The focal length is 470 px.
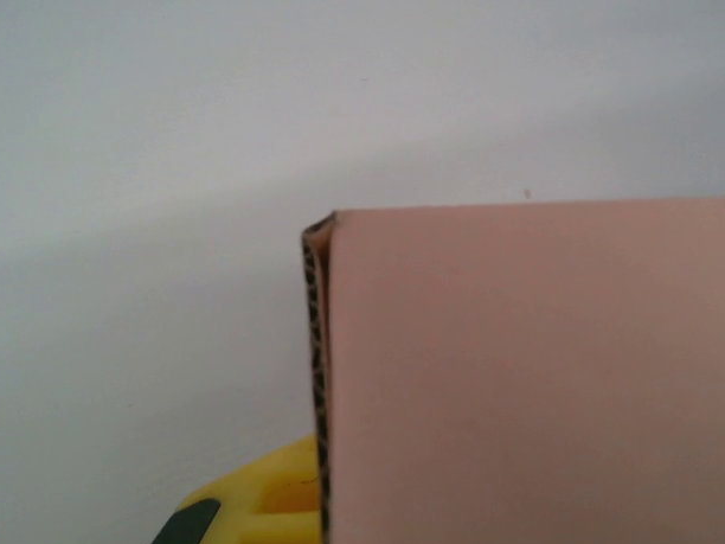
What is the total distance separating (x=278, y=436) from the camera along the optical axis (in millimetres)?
137

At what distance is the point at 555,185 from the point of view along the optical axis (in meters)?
0.194

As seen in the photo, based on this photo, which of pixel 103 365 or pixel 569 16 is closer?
pixel 103 365

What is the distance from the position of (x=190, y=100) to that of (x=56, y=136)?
0.205 ft

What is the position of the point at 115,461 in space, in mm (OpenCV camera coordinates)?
(-72, 55, 133)

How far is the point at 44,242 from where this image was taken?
178 mm

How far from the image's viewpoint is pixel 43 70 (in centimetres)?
24.1

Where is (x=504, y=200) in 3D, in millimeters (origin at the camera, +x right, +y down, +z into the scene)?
(57, -29, 188)

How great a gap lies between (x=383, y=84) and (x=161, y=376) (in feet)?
0.560

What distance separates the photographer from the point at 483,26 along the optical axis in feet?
0.865

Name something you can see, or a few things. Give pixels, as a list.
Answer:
- box [532, 382]

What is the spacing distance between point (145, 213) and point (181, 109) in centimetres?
6.6

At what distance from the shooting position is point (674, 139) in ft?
0.690

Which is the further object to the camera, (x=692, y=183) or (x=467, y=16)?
(x=467, y=16)

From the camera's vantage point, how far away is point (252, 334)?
0.511ft

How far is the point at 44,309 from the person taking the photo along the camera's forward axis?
6.34 inches

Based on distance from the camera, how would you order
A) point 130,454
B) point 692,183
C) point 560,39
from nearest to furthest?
1. point 130,454
2. point 692,183
3. point 560,39
